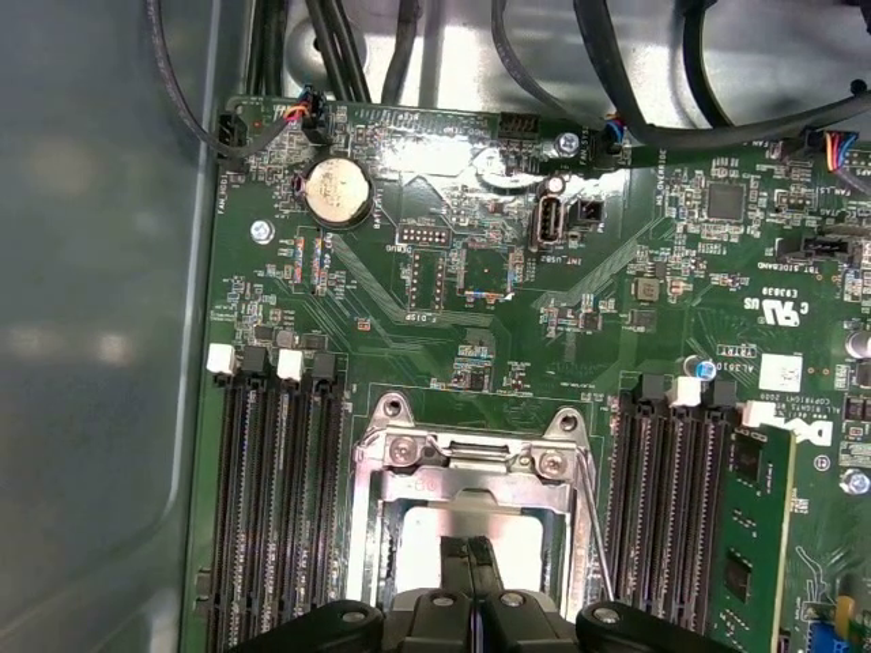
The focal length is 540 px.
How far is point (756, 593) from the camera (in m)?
0.14
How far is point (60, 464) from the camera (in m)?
0.12
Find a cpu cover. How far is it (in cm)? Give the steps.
Pixel: (463, 478)
Edges: (354, 496), (588, 510)
Apparent span = √((588 - 354)² + (510 - 496)²) = 234 px
Actual span ≈ 7.3 cm
Distance from the camera = focal length × actual span / apparent span = 540 × 7.3 / 234 = 16.8 cm
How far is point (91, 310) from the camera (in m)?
0.12
